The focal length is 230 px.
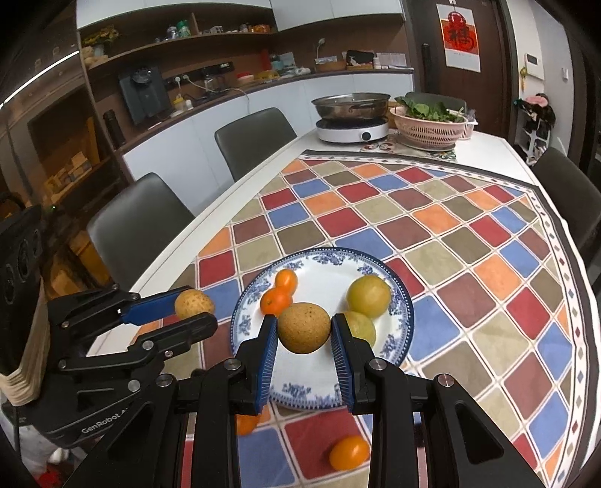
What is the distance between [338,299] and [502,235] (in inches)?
12.44

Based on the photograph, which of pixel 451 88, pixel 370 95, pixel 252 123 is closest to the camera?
pixel 370 95

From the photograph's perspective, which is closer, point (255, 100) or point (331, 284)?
point (331, 284)

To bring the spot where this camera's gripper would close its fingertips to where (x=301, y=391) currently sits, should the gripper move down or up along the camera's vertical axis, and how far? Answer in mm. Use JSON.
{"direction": "down", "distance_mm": 96}

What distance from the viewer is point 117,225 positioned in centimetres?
61.5

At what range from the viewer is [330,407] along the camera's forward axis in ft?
0.60

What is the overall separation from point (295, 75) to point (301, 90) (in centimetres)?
22.3

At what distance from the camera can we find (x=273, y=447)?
0.17 metres

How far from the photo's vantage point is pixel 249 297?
30.0 centimetres

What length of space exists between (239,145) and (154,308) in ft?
2.62

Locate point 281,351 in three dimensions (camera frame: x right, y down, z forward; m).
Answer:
(-0.025, 0.105, 0.248)

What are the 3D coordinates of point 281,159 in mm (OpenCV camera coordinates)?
(-69, -304, 665)

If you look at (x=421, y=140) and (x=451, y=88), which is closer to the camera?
(x=421, y=140)

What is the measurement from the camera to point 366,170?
1.684 ft

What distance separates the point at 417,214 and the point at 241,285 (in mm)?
318

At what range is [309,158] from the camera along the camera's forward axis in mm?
628

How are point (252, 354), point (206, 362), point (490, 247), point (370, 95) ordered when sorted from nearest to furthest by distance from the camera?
point (252, 354)
point (206, 362)
point (490, 247)
point (370, 95)

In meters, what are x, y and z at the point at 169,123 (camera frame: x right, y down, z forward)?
(-0.597, -0.601, 0.770)

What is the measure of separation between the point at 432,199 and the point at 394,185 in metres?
0.09

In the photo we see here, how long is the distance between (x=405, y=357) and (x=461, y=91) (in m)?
2.30

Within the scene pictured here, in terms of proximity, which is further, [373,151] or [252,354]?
[373,151]

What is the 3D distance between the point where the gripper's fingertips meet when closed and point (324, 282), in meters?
0.18

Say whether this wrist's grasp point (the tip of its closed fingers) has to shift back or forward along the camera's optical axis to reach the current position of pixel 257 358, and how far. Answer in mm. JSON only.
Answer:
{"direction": "back", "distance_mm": 46}

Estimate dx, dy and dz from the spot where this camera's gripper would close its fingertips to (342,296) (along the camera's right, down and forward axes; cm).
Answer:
(4.7, 1.0, 15.4)

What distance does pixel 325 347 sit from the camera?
0.789 ft

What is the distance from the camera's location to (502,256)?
264mm

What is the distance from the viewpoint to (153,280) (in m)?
0.39
